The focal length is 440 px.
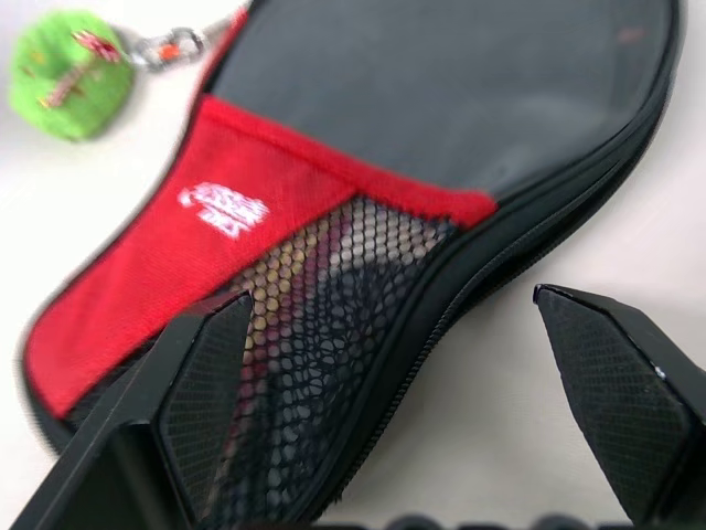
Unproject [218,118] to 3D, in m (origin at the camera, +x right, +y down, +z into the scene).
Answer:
(-0.046, -0.052, 0.154)

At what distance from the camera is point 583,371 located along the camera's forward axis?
0.085 m

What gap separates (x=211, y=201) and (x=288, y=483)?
3.73 inches

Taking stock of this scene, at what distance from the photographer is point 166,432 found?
0.060 m

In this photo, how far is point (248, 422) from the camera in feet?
0.351

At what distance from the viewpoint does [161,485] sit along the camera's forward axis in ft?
0.201

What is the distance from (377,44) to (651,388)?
0.147 metres

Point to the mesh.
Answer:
[332,276]

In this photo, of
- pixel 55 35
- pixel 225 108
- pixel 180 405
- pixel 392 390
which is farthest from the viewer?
pixel 55 35

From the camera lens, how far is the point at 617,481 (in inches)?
2.92

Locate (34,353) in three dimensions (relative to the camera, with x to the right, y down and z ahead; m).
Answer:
(-0.102, 0.029, 0.141)

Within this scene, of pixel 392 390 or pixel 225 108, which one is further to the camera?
pixel 225 108

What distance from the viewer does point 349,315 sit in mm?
115

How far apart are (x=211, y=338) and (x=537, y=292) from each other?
3.02 inches

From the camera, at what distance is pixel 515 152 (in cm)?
13.1

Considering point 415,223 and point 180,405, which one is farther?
point 415,223

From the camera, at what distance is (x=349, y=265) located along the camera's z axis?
0.395 ft

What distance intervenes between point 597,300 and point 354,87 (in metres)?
0.110
